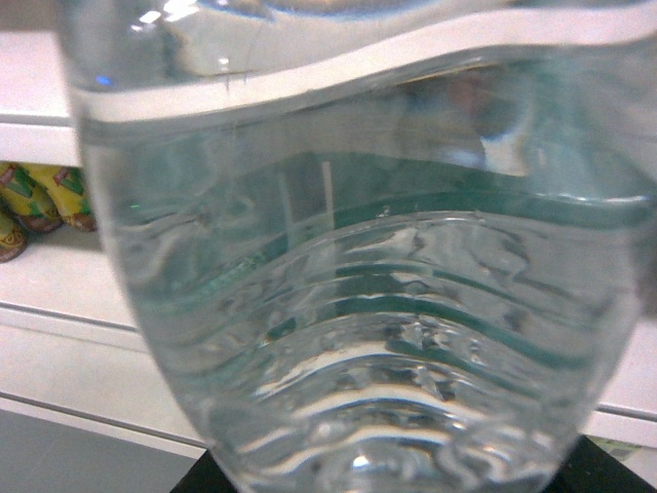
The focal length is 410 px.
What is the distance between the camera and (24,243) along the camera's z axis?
2.011 ft

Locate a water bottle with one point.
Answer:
(359, 289)

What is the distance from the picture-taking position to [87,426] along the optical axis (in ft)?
2.26

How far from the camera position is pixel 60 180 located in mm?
557

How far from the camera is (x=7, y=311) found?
0.55 metres

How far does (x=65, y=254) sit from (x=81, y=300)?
107 mm

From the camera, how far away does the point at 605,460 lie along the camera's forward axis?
67 mm

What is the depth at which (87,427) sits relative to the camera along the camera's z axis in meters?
0.71

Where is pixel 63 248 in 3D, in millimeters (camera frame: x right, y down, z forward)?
(-414, -17, 614)

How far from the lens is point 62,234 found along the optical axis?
2.077 ft

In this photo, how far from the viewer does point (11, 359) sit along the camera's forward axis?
684mm

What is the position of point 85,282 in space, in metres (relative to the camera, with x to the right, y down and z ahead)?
(-0.349, 0.033, 0.565)

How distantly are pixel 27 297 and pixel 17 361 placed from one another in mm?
206

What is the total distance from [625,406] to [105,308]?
1.964ft
